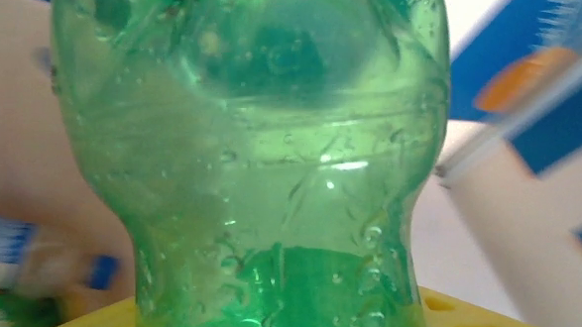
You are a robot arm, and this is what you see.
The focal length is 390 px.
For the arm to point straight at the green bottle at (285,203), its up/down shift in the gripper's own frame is 4 cm up.
